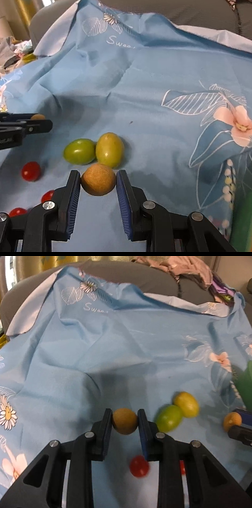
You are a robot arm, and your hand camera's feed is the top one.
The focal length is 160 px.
Range to the blue flowered cloth near (152, 99)?
A. 357 mm
B. 233 mm
C. 152 mm
B.
How far is the spot at pixel (150, 82) from me, looking through this camera?
A. 445 mm
B. 280 mm
B.
How far away from the viewer does the spot at pixel (99, 235) sit?
A. 138 mm
B. 98 mm
A.
Determine whether the spot at pixel (200, 26) or the spot at pixel (212, 175) is closer to the camera.
A. the spot at pixel (200, 26)
B. the spot at pixel (212, 175)
B.
what is distance of the spot at pixel (22, 7) to the camera
A. 704 mm
B. 350 mm
A.
i need the depth for the spot at pixel (36, 75)
A. 3375 mm
B. 1615 mm
C. 773 mm
D. 370 mm
D.
Give the depth of the spot at pixel (174, 218) relative to the camera.
A. 154 mm
B. 72 mm
C. 16 mm
D. 34 mm
B.
So how far is the spot at pixel (150, 82) from the blue flowered cloth near (152, 99)?
A. 61 mm
B. 114 mm
A.
